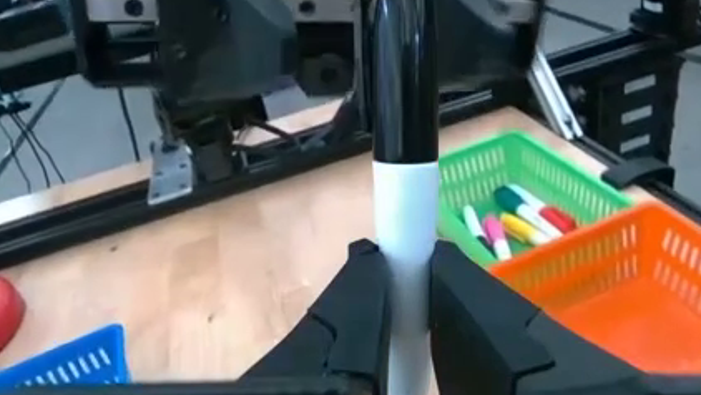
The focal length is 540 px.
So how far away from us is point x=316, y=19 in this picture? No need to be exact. About 20 cm.
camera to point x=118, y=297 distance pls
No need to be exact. Around 50 cm.
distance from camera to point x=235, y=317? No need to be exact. The camera is 44 cm from point x=235, y=317.
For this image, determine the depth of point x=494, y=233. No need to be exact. It's 43 cm away.
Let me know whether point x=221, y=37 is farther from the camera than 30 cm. no
